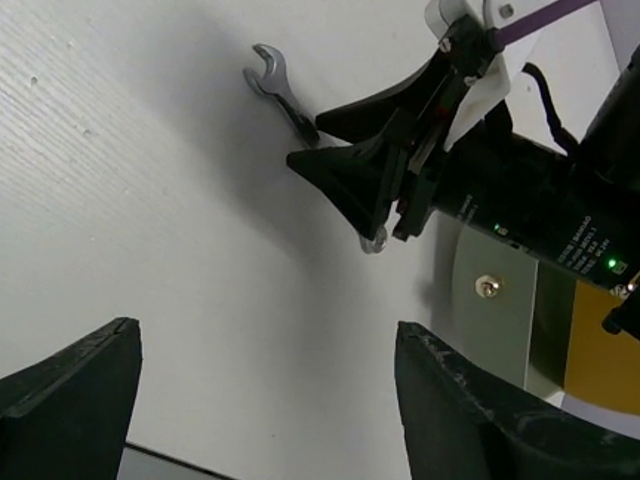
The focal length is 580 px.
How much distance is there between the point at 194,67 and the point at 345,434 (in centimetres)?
30.5

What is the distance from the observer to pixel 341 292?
44.7cm

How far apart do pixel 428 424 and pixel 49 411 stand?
6.9cm

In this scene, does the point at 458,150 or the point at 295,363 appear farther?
the point at 295,363

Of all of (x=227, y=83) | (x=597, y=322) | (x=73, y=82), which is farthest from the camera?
(x=597, y=322)

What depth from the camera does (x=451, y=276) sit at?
566 millimetres

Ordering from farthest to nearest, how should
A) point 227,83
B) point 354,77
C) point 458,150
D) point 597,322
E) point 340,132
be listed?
point 597,322 > point 354,77 > point 340,132 > point 227,83 > point 458,150

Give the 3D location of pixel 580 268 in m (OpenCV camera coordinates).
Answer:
(0.135, 0.015, 0.309)

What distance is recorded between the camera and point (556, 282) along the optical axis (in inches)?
22.15

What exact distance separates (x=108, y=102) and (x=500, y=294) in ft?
1.142

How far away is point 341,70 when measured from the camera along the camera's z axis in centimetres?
42.3

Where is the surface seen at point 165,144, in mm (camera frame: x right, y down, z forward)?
(-86, -53, 321)

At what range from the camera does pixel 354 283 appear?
45.7 cm

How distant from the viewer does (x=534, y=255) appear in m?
0.323

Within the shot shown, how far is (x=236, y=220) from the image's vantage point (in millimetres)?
364

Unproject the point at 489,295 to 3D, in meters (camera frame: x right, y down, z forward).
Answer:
(0.142, 0.047, 0.495)

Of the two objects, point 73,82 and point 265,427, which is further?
point 265,427

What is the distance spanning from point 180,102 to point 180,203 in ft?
0.185

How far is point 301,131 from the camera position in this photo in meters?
0.394

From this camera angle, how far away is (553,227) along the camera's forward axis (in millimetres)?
306

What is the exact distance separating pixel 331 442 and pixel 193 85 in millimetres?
289

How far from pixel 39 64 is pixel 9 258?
9.2cm

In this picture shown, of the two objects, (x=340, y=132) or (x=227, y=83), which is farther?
(x=340, y=132)
